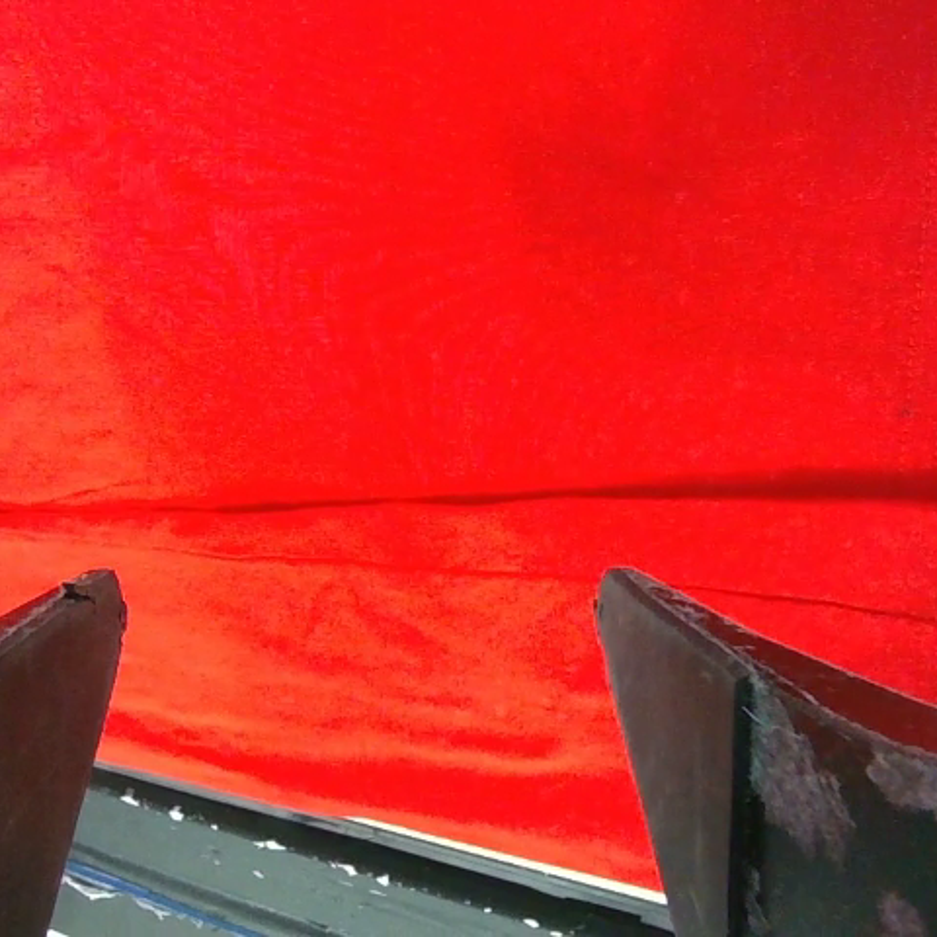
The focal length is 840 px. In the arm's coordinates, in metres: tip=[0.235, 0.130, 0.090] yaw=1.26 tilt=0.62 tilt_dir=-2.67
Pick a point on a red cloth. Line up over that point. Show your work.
Red cloth: pixel (369, 313)
Going straight down, the gripper lands at: (505, 417)
Error right in the picture ~ -0.039 m
Error up in the picture ~ 0.022 m
Picture right, in the arm's axes = (cos(yaw), sin(yaw)) = (cos(1.26), sin(1.26)) = (0.306, 0.952)
Picture up, in the arm's axes = (-sin(yaw), cos(yaw)) = (-0.952, 0.306)
Move = error right * picture right + error up * picture up = -0.039 * (0.306, 0.952) + 0.022 * (-0.952, 0.306) = (-0.033, -0.030) m
Goal = tip + move = (0.235, 0.130) + (-0.033, -0.030) = (0.202, 0.100) m
Distance to move = sqrt((-0.033)**2 + (-0.030)**2) = 0.045 m
Lined up before moving (within 0.02 m)? 0.045 >= 0.02, so no
